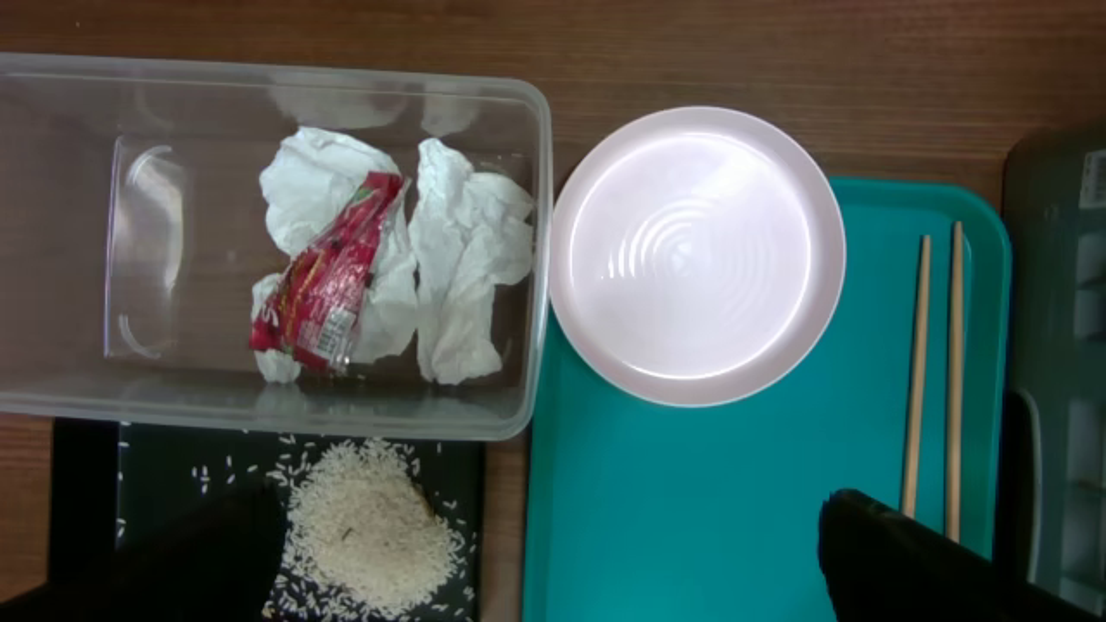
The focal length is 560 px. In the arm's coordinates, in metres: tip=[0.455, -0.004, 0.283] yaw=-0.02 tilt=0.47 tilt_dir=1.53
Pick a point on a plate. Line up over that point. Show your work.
Plate: at (697, 251)
Where the gripper would land: (549, 370)
Gap right in the picture ≈ 0.096 m
Gap up in the picture ≈ 0.080 m
Picture right, in the arm's axes = (cos(yaw), sin(yaw)) = (cos(-0.02), sin(-0.02)) = (1.000, -0.020)
Picture up, in the arm's axes = (-sin(yaw), cos(yaw)) = (0.020, 1.000)
Move = gap right × picture right + gap up × picture up = 0.096 × (1.000, -0.020) + 0.080 × (0.020, 1.000) = (0.098, 0.078) m
Goal = tip + move = (0.455, -0.004) + (0.098, 0.078) = (0.553, 0.074) m
Length of the move = √(0.098² + 0.078²) = 0.125 m
Lined up already (within 0.02 m)? 0.125 ≥ 0.02, so no
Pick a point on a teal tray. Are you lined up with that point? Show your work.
Teal tray: at (678, 493)
Where the gripper would land: (549, 370)
Gap right in the picture ≈ 0.087 m
Gap up in the picture ≈ -0.082 m
Picture right, in the arm's axes = (cos(yaw), sin(yaw)) = (cos(-0.02), sin(-0.02)) = (1.000, -0.020)
Picture up, in the arm's axes = (-sin(yaw), cos(yaw)) = (0.020, 1.000)
Move = gap right × picture right + gap up × picture up = 0.087 × (1.000, -0.020) + (-0.082) × (0.020, 1.000) = (0.085, -0.084) m
Goal = tip + move = (0.455, -0.004) + (0.085, -0.084) = (0.540, -0.088) m
Length of the move = √(0.085² + (-0.084)²) = 0.120 m
Lined up (within 0.02 m)? 0.120 ≥ 0.02, so no
